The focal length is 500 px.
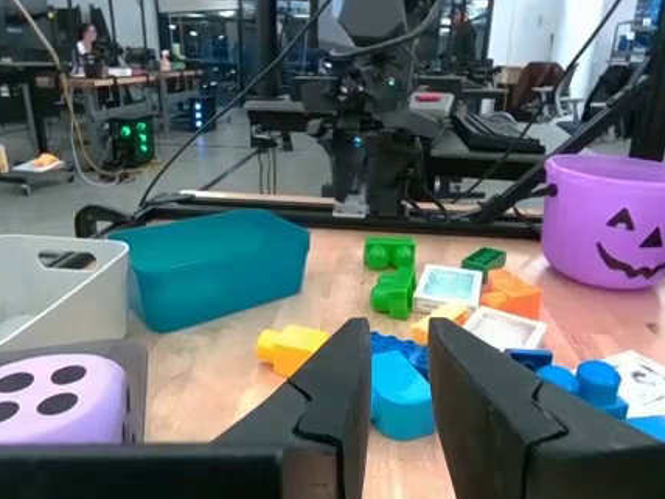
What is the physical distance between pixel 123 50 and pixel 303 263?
4.985 m

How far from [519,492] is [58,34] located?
505.5 centimetres

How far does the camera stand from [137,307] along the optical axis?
47.7 centimetres

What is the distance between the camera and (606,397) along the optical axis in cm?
31.7

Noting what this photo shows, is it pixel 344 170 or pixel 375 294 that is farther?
pixel 344 170

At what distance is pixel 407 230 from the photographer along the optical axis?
75.4 centimetres

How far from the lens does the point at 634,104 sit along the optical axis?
67.4cm

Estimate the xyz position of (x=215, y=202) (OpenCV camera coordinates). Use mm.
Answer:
(-193, -77, 838)

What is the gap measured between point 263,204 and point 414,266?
0.330m

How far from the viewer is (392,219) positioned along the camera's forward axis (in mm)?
761

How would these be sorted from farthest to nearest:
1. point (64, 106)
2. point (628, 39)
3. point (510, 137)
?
point (64, 106) → point (628, 39) → point (510, 137)

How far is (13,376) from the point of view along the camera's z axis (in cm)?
26.7

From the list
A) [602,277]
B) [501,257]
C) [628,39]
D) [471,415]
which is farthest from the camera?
[628,39]

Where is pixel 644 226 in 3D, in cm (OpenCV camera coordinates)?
(33.1, -2.5, 52.0)

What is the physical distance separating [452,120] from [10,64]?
3873mm

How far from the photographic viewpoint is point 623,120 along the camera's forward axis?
0.715m

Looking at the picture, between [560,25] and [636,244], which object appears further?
[560,25]

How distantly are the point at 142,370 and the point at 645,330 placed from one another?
466 mm

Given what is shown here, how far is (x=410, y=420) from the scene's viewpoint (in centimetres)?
34.1

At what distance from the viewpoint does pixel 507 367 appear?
0.257 feet

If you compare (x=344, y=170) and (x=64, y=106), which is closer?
(x=344, y=170)

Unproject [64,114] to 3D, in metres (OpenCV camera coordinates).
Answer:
(-2.434, -1.230, 4.623)

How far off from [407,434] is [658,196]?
375mm
